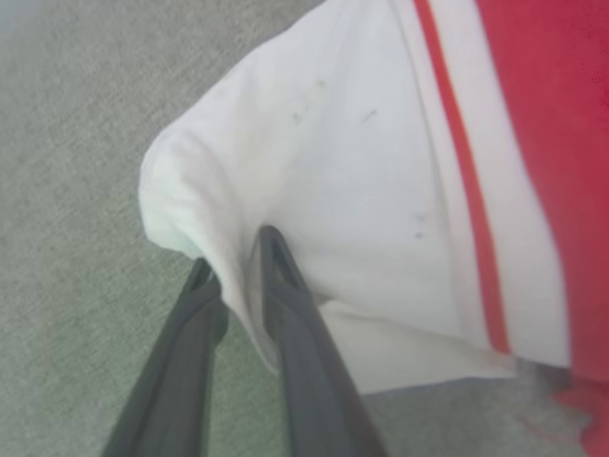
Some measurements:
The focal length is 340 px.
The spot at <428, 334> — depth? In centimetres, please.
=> The camera is 9.6 cm from the spot at <428, 334>.
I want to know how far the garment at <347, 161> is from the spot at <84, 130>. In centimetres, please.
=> Best guess: 9.8 cm.
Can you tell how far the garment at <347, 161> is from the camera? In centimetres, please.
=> Close to 10.1 cm.
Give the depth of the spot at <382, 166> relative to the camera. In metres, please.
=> Maybe 0.099 m.
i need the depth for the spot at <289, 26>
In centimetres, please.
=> The camera is 11.0 cm from the spot at <289, 26>.
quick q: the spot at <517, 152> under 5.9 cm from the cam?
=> no
